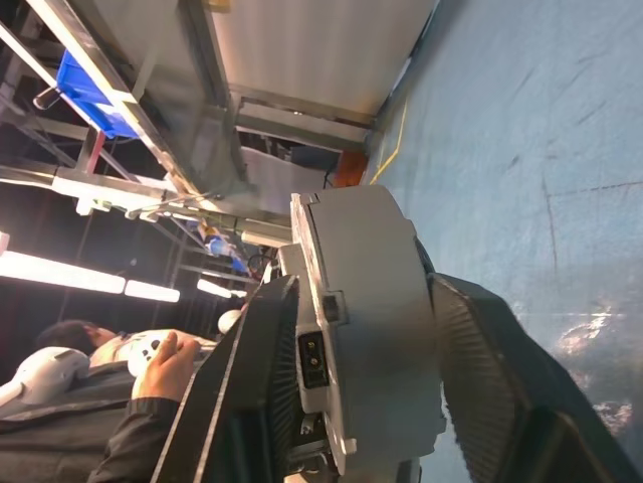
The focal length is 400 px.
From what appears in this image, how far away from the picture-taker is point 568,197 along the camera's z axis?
8.71 inches

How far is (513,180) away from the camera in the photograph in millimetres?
285

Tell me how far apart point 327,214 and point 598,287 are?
0.156m

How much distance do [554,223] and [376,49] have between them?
0.727 metres

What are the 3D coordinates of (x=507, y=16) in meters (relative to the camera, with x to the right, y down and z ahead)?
(0.176, -0.207, 0.359)

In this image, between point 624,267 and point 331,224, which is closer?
point 331,224

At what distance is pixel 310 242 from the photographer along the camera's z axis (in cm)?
10.7

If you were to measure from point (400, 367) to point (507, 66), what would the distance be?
33.3 cm

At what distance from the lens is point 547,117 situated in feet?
0.851

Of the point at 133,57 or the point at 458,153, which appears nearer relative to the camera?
the point at 458,153

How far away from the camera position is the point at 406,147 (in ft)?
2.231

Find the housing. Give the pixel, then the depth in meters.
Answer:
[372,321], 0.093 meters

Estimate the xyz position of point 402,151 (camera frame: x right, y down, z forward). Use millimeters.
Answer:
(153, -162, 701)

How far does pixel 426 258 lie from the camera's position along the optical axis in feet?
0.345

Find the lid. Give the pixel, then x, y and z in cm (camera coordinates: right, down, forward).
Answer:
(306, 252), at (-0.2, 0.2, 11.0)

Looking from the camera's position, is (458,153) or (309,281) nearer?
(309,281)

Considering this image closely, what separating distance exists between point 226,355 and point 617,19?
269 millimetres

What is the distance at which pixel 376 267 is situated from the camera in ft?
0.320

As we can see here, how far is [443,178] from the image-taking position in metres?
0.439
